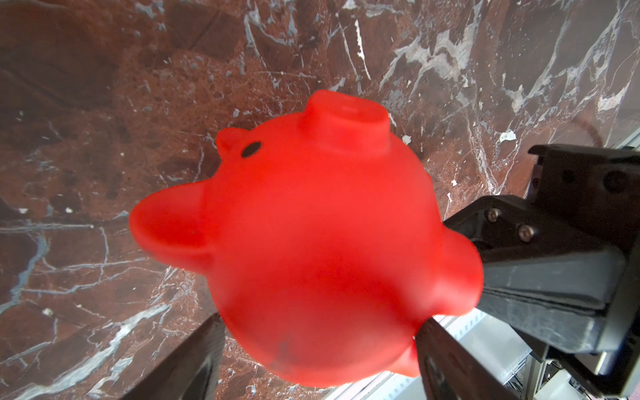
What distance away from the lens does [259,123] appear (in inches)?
5.17

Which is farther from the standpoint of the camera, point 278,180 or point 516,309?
point 516,309

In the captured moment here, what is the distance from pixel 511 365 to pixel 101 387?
81.3cm

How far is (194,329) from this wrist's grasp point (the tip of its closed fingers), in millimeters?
122

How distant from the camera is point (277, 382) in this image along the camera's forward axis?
226 millimetres

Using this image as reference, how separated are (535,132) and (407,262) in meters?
0.282

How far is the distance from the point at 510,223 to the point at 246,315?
129 mm

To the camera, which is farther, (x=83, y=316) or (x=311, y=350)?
(x=83, y=316)

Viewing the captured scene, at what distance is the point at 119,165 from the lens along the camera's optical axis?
0.370 ft

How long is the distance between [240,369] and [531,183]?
25.5 centimetres

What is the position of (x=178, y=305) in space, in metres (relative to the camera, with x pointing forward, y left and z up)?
(0.153, 0.096, -0.068)

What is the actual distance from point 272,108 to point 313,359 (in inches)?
4.61

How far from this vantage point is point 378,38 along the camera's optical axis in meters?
0.141

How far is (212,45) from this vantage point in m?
0.110

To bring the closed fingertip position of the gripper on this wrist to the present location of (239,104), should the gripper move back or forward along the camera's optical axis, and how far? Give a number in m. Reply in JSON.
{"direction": "forward", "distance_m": 0.029}

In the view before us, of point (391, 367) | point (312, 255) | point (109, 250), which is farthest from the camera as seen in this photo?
point (109, 250)

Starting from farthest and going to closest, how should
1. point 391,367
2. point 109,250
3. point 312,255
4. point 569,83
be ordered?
point 569,83
point 109,250
point 391,367
point 312,255

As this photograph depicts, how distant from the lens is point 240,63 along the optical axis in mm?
117

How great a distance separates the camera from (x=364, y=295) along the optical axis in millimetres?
69

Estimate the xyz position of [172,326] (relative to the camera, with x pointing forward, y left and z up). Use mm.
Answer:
(158, 103, -84)

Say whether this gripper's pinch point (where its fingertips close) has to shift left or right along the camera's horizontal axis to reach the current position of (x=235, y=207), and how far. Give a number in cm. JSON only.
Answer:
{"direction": "left", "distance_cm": 2.7}

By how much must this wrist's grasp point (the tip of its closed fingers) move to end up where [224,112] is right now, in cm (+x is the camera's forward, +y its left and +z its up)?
(2.7, 5.2, 9.5)

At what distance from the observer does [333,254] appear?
66mm

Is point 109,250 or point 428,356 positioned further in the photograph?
point 109,250

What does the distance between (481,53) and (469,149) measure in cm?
7.4

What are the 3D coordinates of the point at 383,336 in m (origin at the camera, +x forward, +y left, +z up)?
(0.073, -0.021, -0.042)

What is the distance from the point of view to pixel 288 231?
0.218 ft
